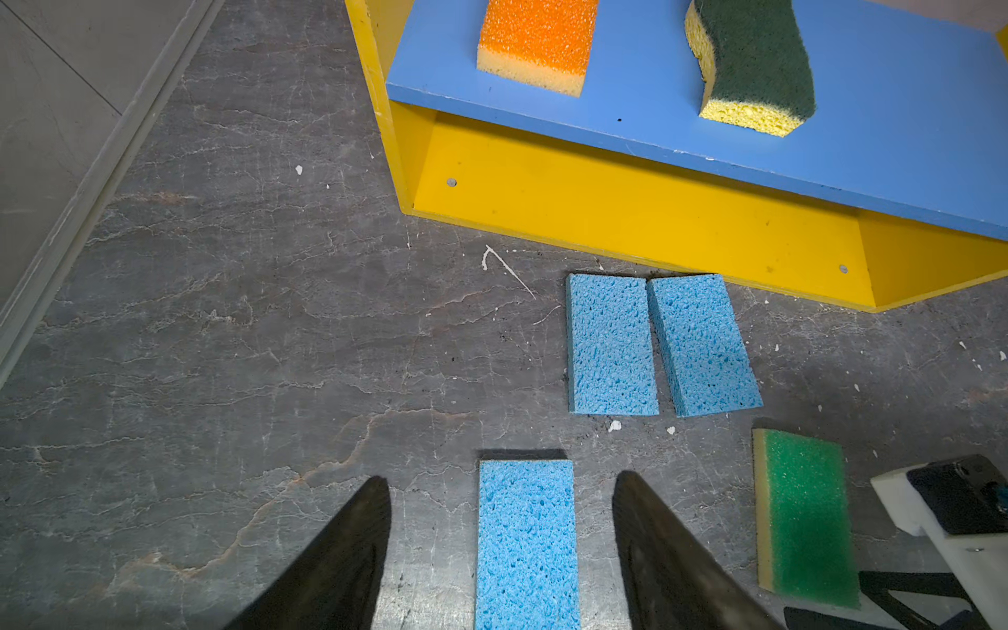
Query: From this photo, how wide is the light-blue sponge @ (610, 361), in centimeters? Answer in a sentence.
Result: The true width of the light-blue sponge @ (610, 361) is 7.7 cm.
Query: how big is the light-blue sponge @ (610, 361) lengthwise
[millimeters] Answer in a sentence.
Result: In real life, the light-blue sponge @ (610, 361) is about 119 mm long.
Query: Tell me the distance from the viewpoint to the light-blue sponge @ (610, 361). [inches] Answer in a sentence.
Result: The light-blue sponge @ (610, 361) is at a depth of 12.3 in.
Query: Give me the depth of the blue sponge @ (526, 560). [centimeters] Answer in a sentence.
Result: Measured from the camera, the blue sponge @ (526, 560) is 25.9 cm away.
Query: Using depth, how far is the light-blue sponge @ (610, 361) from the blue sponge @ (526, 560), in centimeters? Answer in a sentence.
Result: The segment joining the light-blue sponge @ (610, 361) and the blue sponge @ (526, 560) has a length of 15.9 cm.
